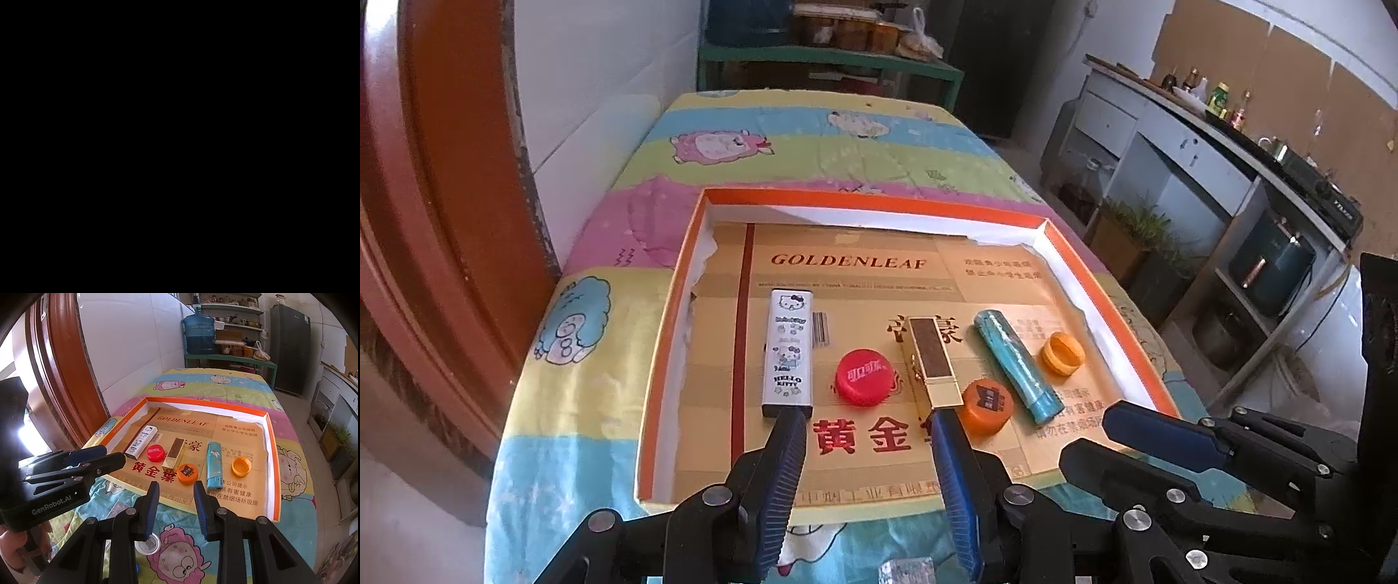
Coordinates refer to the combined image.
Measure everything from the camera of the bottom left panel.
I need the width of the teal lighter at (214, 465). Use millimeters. about 23 mm
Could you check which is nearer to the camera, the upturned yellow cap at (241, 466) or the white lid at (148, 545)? the white lid
